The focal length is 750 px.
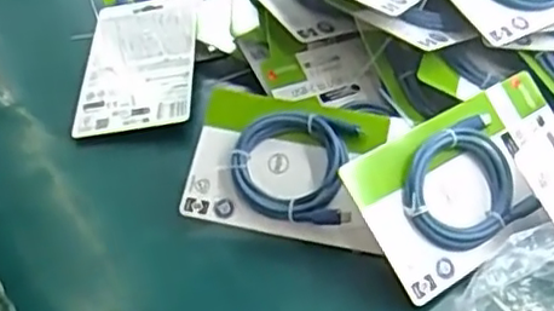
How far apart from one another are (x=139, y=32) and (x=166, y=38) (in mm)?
35

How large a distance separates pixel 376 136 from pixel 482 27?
0.112 m

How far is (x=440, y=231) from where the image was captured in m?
0.480

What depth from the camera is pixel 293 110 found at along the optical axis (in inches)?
21.53

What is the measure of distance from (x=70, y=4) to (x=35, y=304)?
0.392 metres

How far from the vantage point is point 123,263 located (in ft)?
1.780

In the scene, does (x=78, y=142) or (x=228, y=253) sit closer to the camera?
(x=228, y=253)

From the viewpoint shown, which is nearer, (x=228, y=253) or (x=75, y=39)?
(x=228, y=253)

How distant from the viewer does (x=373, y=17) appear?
0.545 m

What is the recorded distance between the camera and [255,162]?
0.546 meters

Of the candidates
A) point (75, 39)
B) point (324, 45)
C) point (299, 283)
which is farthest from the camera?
point (75, 39)

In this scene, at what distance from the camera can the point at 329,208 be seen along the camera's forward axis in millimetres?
515

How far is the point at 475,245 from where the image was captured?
1.594 ft

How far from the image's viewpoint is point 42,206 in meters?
0.580

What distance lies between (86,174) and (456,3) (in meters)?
0.323

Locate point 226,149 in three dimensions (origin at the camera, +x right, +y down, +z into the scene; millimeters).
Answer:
(-36, -4, 552)

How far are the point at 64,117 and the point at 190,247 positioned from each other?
20.0cm

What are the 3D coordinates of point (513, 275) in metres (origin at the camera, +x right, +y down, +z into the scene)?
(0.144, 0.073, 0.449)

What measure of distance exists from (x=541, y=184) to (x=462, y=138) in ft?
0.213

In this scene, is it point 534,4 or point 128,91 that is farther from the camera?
point 128,91

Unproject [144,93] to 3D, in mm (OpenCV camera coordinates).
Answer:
(-116, -54, 664)

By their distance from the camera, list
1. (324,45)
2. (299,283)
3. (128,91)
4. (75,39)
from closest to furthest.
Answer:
(299,283) → (324,45) → (128,91) → (75,39)

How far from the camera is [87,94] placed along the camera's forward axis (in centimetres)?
66.4
